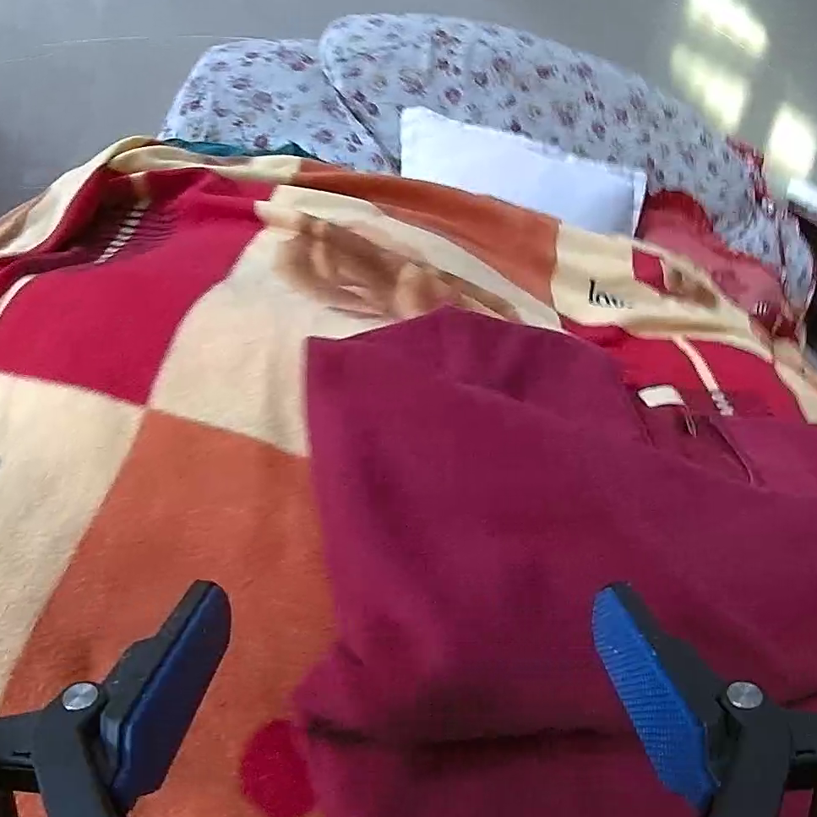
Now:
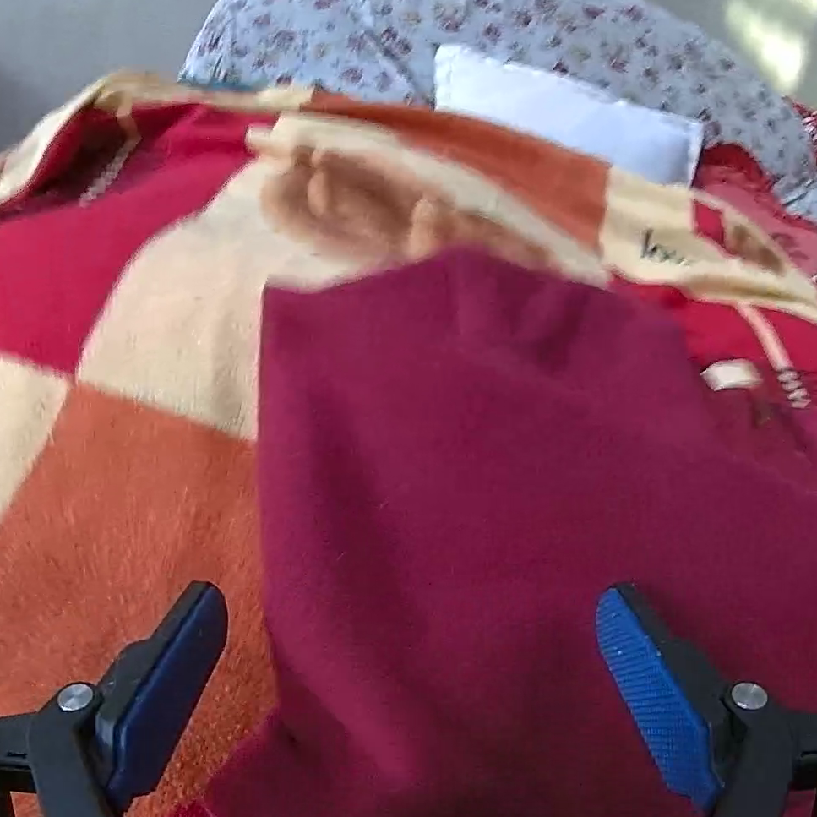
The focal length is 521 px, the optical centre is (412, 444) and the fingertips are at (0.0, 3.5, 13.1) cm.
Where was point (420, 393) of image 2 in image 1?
[424, 414]
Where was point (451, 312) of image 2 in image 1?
[441, 356]
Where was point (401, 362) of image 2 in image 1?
[409, 393]
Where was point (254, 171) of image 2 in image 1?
[266, 238]
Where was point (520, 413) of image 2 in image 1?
[496, 426]
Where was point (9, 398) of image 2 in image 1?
[87, 419]
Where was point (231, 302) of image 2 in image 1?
[273, 349]
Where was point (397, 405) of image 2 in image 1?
[409, 428]
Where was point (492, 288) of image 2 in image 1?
[469, 336]
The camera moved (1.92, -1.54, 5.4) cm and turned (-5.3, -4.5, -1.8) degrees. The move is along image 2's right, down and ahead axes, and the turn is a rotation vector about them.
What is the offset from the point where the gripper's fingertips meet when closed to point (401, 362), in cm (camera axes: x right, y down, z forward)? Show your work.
In image 1: (409, 393)
Lens distortion: small
With the camera's turn undone = (409, 393) rotated by (5.3, 4.5, 1.8) degrees = (453, 344)
Disparity in x = 453 - 401 = 52 px
Pixels from centre = 453 - 412 = 41 px
Depth = (focal length · move right - pixels from centre · move ahead) / disparity = (521 · 1.92 - 41 · 5.4) / 52 = (1000.32 - 221.4) / 52 = 778.92 / 52 = 15.0 cm
Right of the camera = (x - centre x) · depth / focal length = (401 - 412) · 15.0 / 521 = -0.3 cm
Down from the camera = (y - centre y) · depth / focal length = (362 - 444) · 15.0 / 521 = -2.4 cm
Offset = (right, down, depth) - fingertips = (-0.3, -2.4, 15.0) - (0.0, 3.5, 13.1) = (-0.3, -5.9, 1.9) cm
Would the fingertips close on that exact spot? no
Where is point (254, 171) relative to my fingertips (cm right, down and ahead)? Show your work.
In image 1: (266, 238)
Lens distortion: too large to triangulate
Depth by eye ≈ 23.7 cm
Right of the camera ≈ -8.3 cm
Down from the camera ≈ -14.3 cm
Offset = (right, down, depth) - fingertips = (-8.3, -14.3, 23.7) - (0.0, 3.5, 13.1) = (-8.3, -17.8, 10.6) cm
Would the fingertips close on that exact spot? no
